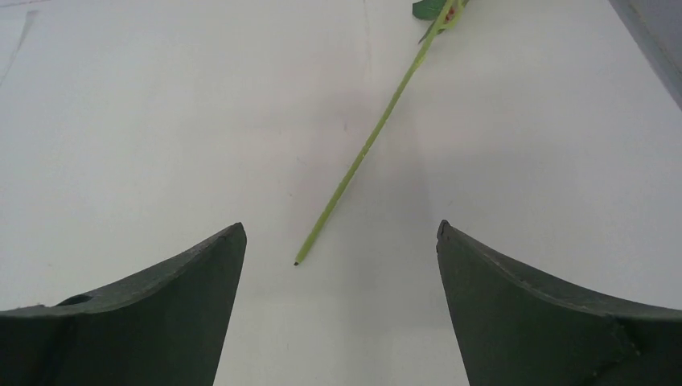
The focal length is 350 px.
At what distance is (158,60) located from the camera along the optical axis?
351 mm

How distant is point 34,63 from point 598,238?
554 mm

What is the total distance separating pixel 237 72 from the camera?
327mm

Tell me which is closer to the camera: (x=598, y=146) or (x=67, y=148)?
(x=598, y=146)

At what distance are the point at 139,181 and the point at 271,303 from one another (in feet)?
0.515

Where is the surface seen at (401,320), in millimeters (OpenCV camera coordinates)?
(34, 76, 206)

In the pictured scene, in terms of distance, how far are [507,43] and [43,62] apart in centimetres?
47.9

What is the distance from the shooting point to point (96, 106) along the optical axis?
1.084 ft

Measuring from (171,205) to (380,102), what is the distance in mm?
185

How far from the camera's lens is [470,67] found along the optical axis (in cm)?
29.4

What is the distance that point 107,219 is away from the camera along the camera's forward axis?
0.877 feet

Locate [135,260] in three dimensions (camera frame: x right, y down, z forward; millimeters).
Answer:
(-150, 48, 248)

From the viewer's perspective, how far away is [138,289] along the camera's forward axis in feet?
0.261

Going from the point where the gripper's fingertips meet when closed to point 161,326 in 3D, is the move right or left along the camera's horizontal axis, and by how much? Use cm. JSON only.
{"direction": "left", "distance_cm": 4.1}

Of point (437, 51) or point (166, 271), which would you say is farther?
point (437, 51)

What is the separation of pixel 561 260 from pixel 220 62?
331 millimetres

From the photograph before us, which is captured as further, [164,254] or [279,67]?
[279,67]

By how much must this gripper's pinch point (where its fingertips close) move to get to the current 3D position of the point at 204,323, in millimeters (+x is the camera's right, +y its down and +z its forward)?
(-41, 23, -44)

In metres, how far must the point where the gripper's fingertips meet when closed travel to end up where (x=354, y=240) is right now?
0.086

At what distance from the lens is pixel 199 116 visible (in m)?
0.307

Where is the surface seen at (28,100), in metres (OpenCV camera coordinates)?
(-0.320, -0.094, 0.348)

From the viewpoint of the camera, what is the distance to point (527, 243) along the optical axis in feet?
0.715

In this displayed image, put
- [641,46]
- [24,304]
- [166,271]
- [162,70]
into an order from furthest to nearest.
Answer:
1. [162,70]
2. [641,46]
3. [24,304]
4. [166,271]

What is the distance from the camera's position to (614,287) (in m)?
0.199

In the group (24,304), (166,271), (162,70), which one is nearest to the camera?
(166,271)

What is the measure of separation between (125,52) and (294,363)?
1.184 ft

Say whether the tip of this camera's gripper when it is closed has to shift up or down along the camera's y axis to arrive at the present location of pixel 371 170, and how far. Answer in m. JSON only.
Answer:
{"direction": "up", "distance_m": 0.034}
